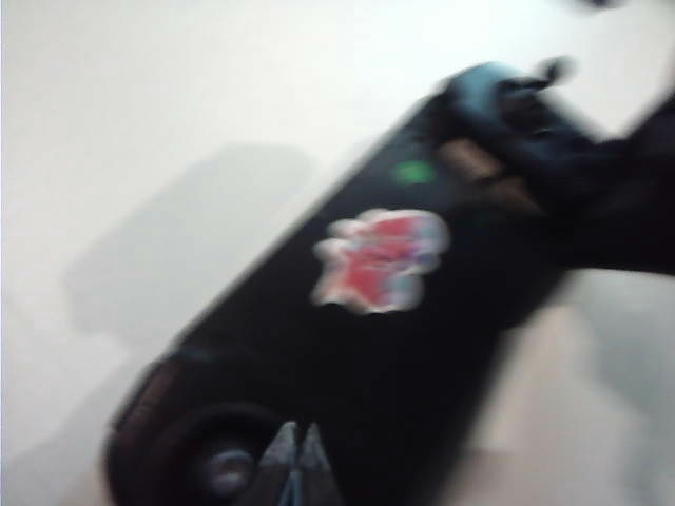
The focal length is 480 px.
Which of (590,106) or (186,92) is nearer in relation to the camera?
(186,92)

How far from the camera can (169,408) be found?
115mm

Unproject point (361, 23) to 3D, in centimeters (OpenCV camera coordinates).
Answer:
(0.7, -11.8, 24.5)

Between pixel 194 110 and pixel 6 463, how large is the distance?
0.134 metres

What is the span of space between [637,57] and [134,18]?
1.029ft

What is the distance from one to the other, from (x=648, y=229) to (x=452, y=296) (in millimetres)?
73

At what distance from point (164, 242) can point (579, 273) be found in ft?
0.604

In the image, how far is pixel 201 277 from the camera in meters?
0.166

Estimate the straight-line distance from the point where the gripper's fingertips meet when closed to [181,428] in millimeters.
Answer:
35

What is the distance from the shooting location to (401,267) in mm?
157

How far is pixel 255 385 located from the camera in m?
0.125

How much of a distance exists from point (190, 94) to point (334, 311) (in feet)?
0.369

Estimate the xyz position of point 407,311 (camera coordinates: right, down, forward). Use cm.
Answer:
(1.9, 1.8, 15.1)

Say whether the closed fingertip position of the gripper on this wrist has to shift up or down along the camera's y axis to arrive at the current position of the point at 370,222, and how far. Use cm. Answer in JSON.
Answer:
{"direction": "up", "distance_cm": 4.9}

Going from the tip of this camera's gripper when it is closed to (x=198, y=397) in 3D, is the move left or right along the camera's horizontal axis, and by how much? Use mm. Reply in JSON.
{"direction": "left", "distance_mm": 27}

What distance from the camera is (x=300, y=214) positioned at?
189mm

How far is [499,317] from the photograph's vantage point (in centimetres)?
16.0

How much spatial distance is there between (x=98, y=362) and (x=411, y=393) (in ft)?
0.310

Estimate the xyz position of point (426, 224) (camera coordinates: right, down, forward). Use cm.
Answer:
(2.8, -1.1, 16.8)

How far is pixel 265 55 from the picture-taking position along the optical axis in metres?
0.215

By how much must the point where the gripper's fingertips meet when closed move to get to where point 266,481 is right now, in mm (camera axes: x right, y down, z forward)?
(-4, 0, -14)

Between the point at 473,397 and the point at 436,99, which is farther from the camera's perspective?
the point at 436,99

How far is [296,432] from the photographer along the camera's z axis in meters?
0.124

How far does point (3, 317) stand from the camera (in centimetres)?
14.1

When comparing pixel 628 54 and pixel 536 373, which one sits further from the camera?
pixel 628 54

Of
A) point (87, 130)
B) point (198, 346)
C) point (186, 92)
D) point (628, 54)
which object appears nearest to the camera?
point (198, 346)

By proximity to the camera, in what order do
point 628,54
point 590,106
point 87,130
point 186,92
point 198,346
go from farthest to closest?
point 628,54 > point 590,106 > point 186,92 > point 87,130 > point 198,346
